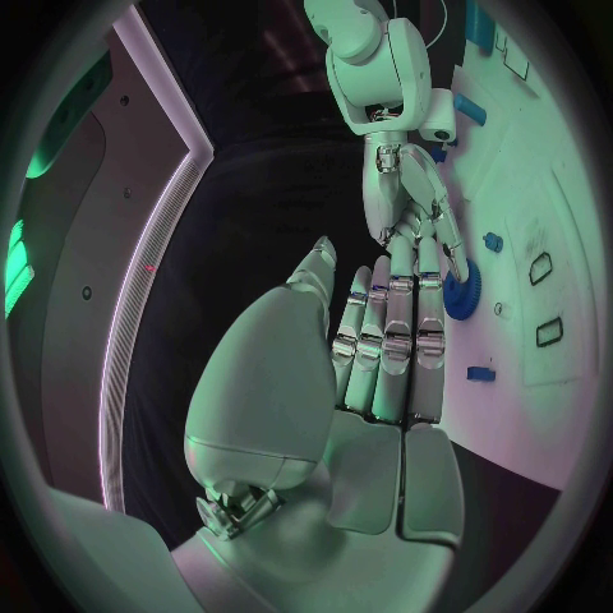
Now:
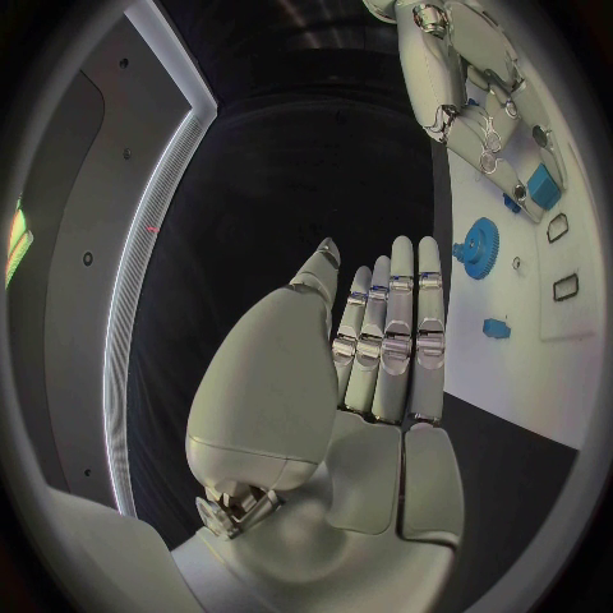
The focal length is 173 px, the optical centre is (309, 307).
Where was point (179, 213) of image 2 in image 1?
[177, 253]
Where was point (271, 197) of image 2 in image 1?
[264, 241]
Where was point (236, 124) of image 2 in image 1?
[232, 167]
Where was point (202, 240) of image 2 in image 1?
[198, 282]
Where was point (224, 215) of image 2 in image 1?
[219, 257]
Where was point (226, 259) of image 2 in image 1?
[221, 302]
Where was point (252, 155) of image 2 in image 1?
[246, 198]
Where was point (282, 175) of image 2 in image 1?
[275, 219]
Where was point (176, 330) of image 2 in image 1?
[172, 369]
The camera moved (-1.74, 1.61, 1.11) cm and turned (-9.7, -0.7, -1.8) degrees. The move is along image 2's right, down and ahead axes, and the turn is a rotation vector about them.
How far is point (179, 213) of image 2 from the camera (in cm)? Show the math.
In image 1: (177, 253)
Lens distortion: too large to triangulate
Estimated depth ≈ 84.1 cm
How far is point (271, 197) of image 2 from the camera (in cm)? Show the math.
In image 1: (264, 241)
Lens distortion: too large to triangulate
Estimated depth ≈ 67.2 cm
